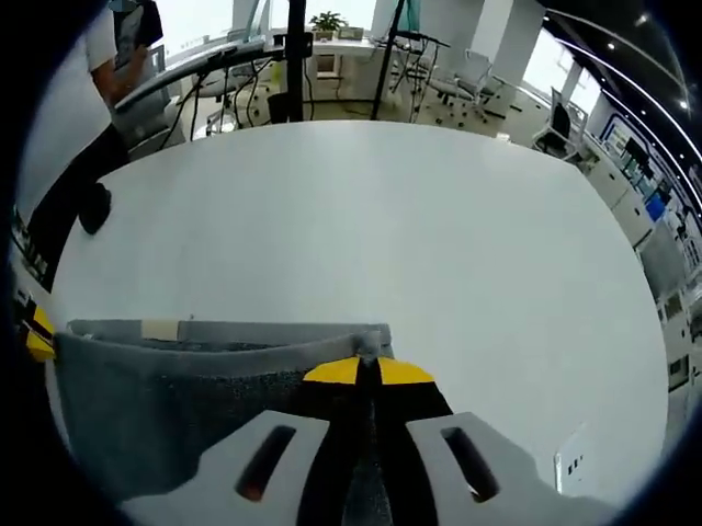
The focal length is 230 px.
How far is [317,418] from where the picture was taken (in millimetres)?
61

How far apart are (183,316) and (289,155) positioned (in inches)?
7.62

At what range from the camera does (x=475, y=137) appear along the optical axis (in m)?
0.336

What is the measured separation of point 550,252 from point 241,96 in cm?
302.0

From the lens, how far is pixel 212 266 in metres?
0.147

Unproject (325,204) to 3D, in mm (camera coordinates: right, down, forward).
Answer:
(-32, -44, 194)

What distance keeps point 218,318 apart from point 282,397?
6.8 centimetres

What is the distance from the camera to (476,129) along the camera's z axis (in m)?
2.232

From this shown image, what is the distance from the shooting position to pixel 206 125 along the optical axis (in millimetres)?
1578

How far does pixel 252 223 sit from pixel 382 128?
0.225 metres

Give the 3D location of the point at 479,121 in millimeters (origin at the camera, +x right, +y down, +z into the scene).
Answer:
(1608, -1846, 2485)

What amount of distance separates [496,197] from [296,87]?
18.61 inches

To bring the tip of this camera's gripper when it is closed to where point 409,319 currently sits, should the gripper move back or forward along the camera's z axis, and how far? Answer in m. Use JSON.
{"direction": "forward", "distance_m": 0.019}

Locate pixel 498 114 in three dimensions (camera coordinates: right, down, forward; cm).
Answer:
(226.2, -235.1, 282.8)

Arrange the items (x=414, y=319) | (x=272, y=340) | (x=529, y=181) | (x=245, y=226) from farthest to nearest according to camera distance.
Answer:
(x=529, y=181)
(x=245, y=226)
(x=414, y=319)
(x=272, y=340)

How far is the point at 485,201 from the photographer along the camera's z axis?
9.08 inches

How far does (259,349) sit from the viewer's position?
120 millimetres

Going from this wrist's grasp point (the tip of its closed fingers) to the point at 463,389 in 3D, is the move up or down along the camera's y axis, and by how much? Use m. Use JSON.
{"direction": "down", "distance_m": 0.032}

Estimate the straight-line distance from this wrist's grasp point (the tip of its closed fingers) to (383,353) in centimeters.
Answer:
0.4

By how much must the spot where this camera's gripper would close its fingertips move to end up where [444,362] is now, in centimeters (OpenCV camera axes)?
(4.2, 1.4, 0.5)

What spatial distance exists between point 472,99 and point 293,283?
2860mm

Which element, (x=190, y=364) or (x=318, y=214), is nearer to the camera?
(x=190, y=364)

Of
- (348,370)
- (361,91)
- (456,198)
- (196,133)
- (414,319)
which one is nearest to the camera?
(348,370)

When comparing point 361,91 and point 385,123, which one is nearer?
point 385,123

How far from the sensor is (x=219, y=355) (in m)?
0.107

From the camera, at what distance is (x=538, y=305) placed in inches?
6.46
